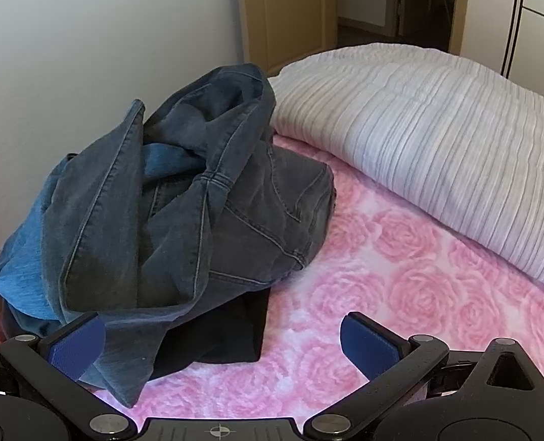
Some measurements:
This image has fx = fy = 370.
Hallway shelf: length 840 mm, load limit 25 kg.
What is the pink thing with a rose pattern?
A bed sheet

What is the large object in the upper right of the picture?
A striped duvet

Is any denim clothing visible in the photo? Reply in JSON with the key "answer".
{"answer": "yes"}

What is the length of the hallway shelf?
840 mm

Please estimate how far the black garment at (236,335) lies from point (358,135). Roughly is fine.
~43 cm.

